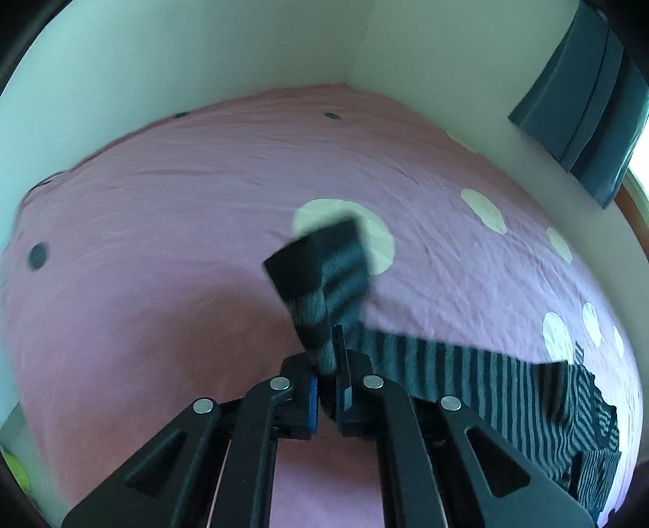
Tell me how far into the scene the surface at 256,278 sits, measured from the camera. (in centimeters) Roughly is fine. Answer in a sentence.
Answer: From where the picture was taken, the surface at 256,278 is about 20 centimeters away.
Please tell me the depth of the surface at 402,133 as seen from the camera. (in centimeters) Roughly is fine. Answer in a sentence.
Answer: Seen from the camera, the surface at 402,133 lies at a depth of 46 centimeters.
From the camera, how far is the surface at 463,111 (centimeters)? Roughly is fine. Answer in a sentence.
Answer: The z-distance from the camera to the surface at 463,111 is 54 centimeters.
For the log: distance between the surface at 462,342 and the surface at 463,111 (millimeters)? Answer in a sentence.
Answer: The straight-line distance between the surface at 462,342 and the surface at 463,111 is 699 millimeters.
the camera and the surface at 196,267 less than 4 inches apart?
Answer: No
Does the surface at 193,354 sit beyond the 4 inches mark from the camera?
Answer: Yes
